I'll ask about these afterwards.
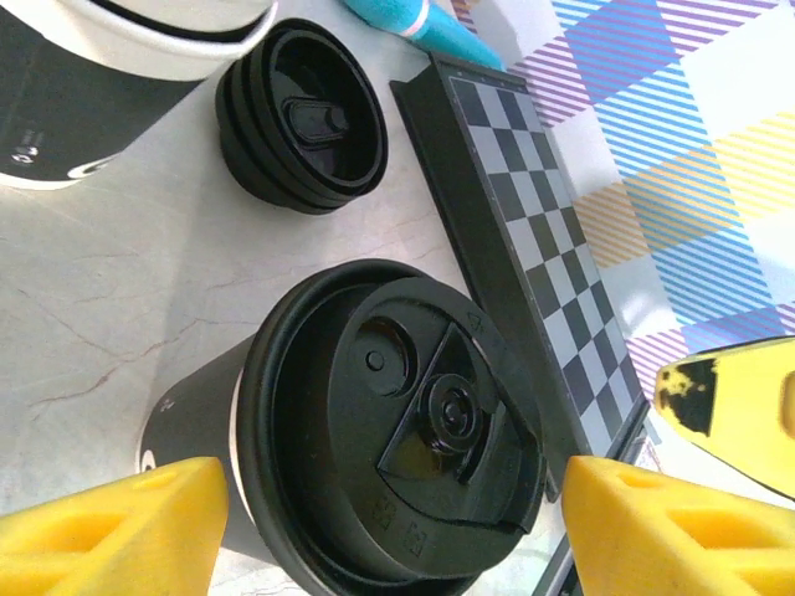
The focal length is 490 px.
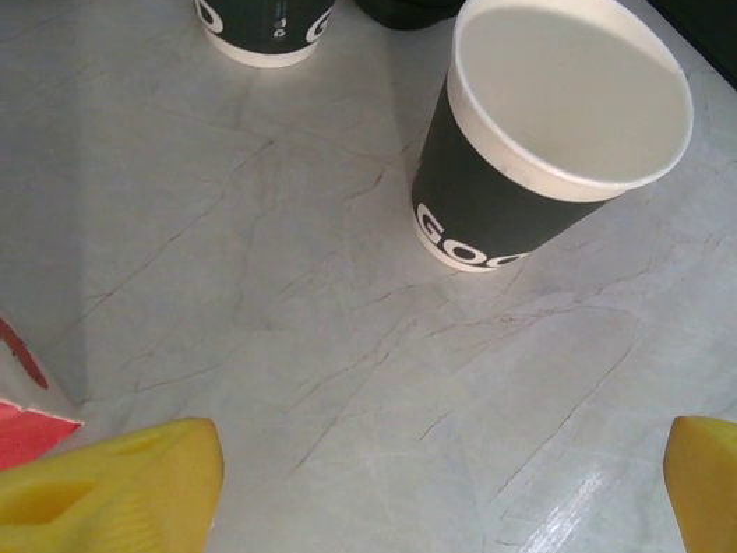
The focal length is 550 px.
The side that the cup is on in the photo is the right.
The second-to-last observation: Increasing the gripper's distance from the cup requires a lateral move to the right.
